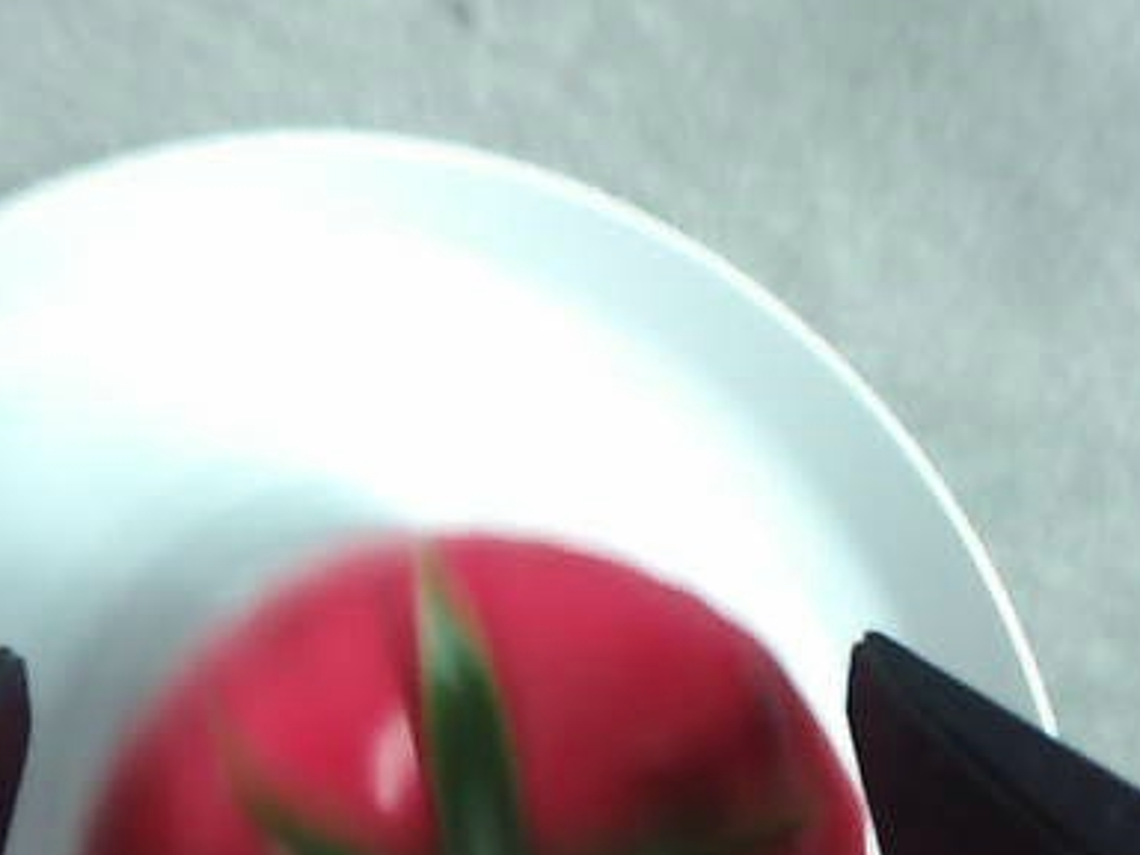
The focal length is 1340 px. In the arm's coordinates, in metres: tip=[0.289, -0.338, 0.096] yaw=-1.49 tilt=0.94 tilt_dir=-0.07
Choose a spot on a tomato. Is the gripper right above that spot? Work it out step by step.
Tomato: at (479, 814)
Where the gripper would land: (443, 696)
Gap right in the picture ≈ 0.003 m
Gap up in the picture ≈ -0.010 m
Picture right, in the arm's axes = (cos(yaw), sin(yaw)) = (cos(-1.49), sin(-1.49)) = (0.081, -0.997)
Picture up, in the arm's axes = (-sin(yaw), cos(yaw)) = (0.997, 0.081)
Move = gap right × picture right + gap up × picture up = 0.003 × (0.081, -0.997) + (-0.010) × (0.997, 0.081) = (-0.010, -0.004) m
Goal = tip + move = (0.289, -0.338) + (-0.010, -0.004) = (0.279, -0.342) m
Length of the move = √((-0.010)² + (-0.004)²) = 0.011 m
Lined up (within 0.02 m)? 0.011 < 0.02, so yes
